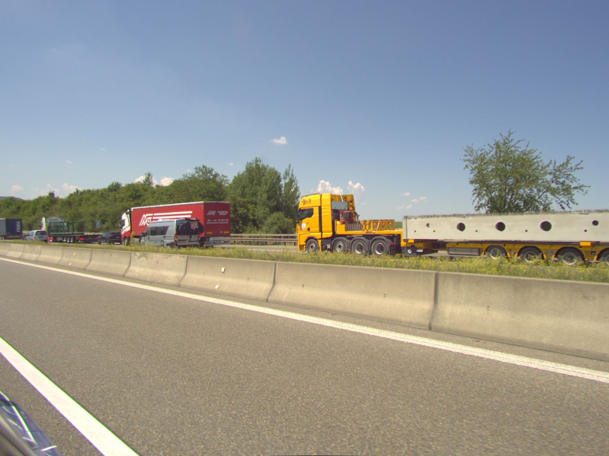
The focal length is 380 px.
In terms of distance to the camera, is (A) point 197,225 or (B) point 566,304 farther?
(A) point 197,225

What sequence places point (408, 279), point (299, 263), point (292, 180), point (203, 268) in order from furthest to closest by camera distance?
1. point (292, 180)
2. point (203, 268)
3. point (299, 263)
4. point (408, 279)

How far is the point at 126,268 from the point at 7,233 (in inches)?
3159

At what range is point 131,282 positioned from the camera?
457 inches

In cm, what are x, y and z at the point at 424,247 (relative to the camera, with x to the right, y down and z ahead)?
(595, 96, 1854)

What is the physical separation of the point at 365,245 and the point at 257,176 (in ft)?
163

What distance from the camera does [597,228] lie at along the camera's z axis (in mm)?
13500

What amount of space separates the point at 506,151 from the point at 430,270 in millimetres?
28214

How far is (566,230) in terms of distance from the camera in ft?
46.6

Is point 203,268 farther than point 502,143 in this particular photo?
No

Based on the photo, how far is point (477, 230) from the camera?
54.2 feet

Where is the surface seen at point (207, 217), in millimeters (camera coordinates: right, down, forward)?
(-7947, -876, 31487)

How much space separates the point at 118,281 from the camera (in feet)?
39.0

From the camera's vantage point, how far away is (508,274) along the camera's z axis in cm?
492

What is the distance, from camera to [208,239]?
27.5 metres

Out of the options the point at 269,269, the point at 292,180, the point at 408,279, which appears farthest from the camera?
the point at 292,180

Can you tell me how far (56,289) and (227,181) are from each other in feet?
185

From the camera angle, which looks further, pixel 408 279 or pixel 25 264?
pixel 25 264

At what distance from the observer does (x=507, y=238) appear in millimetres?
15690

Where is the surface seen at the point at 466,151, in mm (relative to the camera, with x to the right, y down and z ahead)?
(13490, -6156, 31027)

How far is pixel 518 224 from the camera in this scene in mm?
15341

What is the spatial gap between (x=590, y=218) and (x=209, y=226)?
71.1 feet

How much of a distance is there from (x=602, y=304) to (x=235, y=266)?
678 centimetres
